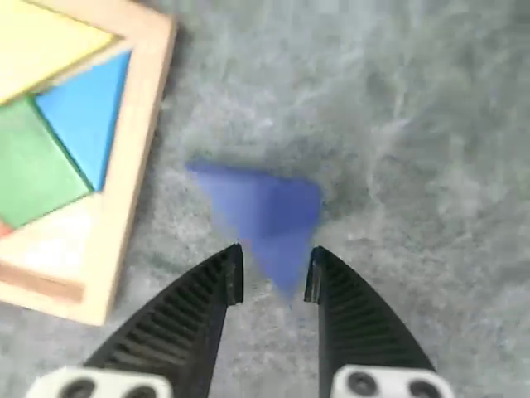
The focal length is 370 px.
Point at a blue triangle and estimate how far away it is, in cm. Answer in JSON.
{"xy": [79, 108], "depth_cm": 12.8}
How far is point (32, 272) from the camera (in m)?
0.157
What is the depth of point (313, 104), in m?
0.129
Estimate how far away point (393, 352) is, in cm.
8.4
